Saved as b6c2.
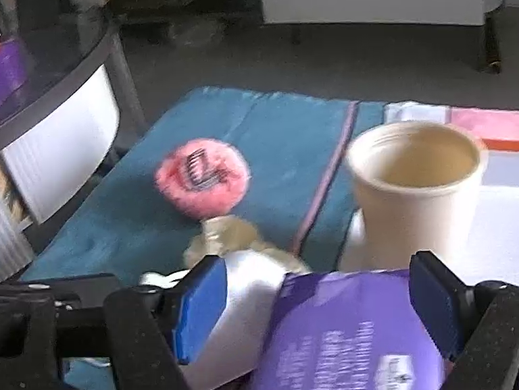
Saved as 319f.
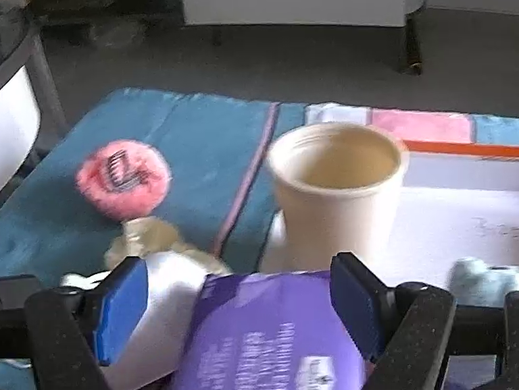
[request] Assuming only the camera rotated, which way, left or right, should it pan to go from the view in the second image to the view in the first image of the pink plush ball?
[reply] left
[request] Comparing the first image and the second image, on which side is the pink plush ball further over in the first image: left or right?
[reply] right
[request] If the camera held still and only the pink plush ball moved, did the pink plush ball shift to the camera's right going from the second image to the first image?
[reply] yes
